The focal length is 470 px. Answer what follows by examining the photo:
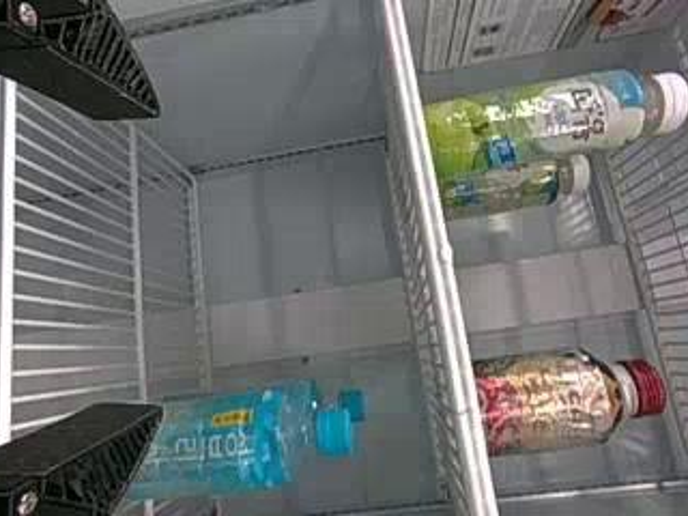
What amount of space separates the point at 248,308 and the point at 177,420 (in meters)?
0.311

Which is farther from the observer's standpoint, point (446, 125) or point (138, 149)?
point (138, 149)

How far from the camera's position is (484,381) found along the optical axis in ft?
1.028

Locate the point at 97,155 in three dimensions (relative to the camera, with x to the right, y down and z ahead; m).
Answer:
(-0.283, -0.118, 0.526)

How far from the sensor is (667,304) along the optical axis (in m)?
0.563

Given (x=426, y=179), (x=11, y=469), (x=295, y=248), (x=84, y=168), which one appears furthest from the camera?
(x=295, y=248)

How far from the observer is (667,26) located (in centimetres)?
46.5

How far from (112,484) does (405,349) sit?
19.71 inches

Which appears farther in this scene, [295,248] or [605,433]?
[295,248]

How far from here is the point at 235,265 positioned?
651 millimetres

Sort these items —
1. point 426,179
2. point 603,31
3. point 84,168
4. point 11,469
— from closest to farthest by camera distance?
1. point 11,469
2. point 426,179
3. point 603,31
4. point 84,168

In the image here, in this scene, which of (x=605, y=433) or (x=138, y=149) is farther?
(x=138, y=149)

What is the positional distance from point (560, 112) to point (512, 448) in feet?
0.733

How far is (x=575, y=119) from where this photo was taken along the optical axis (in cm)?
30.5

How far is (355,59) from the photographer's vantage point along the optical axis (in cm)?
46.0

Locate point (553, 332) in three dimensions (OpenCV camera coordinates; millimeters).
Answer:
(262, 93, 591)

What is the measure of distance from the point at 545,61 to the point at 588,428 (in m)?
0.385

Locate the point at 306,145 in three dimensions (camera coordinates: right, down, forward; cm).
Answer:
(-5.1, -15.1, 62.3)

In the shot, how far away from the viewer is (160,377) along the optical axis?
0.592 m

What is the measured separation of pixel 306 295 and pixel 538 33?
40.1cm

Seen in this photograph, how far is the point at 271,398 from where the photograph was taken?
32.5 centimetres

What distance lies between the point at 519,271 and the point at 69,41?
1.855ft

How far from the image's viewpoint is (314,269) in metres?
0.644
